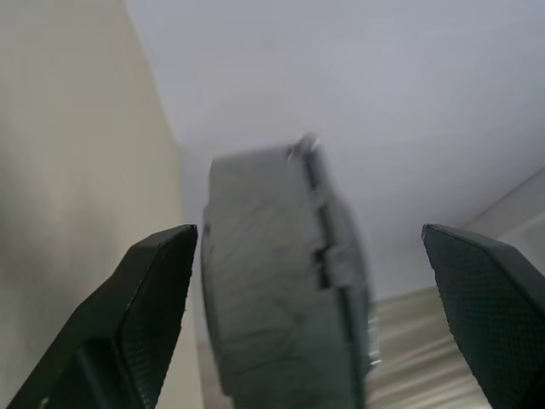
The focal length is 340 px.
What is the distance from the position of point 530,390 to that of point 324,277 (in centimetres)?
4.3

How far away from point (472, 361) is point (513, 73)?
0.951 metres

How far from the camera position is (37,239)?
0.155 metres

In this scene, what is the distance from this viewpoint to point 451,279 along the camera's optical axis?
0.279 ft

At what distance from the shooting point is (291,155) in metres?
0.097

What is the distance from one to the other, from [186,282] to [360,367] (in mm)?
51

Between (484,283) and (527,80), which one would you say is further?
(527,80)

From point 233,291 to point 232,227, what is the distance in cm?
1.8

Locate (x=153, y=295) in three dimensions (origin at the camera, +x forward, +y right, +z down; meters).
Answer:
(0.072, -0.026, 0.019)

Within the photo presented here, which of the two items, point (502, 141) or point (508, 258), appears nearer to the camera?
point (508, 258)

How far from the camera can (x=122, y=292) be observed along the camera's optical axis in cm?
6.5

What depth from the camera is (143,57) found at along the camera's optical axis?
48.7cm

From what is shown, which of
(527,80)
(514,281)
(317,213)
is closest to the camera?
(514,281)

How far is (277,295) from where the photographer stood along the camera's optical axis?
0.076 m

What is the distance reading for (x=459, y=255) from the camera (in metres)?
0.083

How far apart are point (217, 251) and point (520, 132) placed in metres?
1.041

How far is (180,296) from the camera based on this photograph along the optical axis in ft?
0.294

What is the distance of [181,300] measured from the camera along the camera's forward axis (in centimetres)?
9.0

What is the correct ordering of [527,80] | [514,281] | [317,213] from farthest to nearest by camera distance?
[527,80]
[317,213]
[514,281]

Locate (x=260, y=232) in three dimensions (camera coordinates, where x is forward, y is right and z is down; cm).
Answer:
(8.5, -0.3, 0.7)

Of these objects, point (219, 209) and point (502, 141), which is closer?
point (219, 209)

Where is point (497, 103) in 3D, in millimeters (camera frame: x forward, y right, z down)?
(818, 551, -252)
